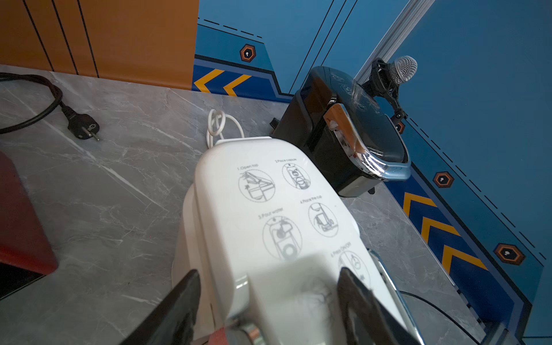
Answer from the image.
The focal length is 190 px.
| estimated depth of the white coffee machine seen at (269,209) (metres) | 0.109 |
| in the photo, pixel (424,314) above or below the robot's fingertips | below |
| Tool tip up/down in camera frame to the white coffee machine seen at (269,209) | up |
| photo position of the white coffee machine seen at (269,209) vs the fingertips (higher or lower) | higher |
